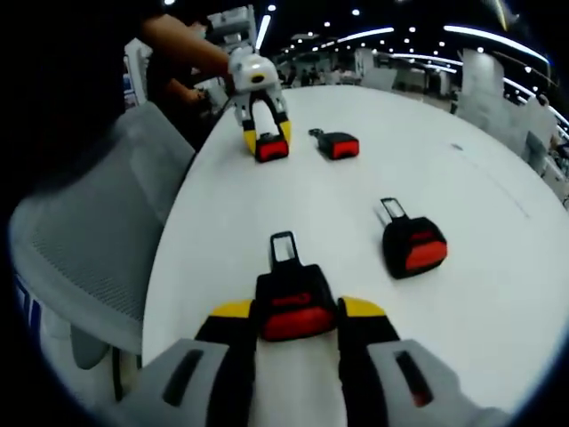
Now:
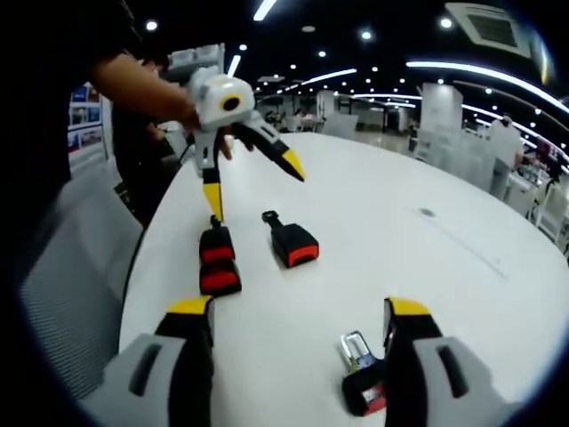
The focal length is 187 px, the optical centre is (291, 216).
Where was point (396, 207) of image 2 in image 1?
[428, 138]
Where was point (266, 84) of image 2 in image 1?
[300, 41]
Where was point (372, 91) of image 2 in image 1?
[411, 51]
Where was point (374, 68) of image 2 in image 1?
[412, 29]
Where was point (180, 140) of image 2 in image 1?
[221, 94]
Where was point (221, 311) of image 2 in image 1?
[273, 187]
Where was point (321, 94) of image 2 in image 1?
[359, 52]
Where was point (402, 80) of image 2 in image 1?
[441, 43]
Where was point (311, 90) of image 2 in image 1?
[349, 47]
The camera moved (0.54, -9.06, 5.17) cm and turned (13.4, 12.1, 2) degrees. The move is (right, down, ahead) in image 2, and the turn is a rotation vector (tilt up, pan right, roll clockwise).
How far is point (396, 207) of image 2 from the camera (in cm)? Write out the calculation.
In image 1: (428, 138)
Lens distortion: too large to triangulate
Estimated depth ≈ 38.4 cm
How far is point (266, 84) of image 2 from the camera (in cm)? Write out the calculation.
In image 1: (300, 41)
Lens distortion: too large to triangulate
Estimated depth ≈ 524.3 cm
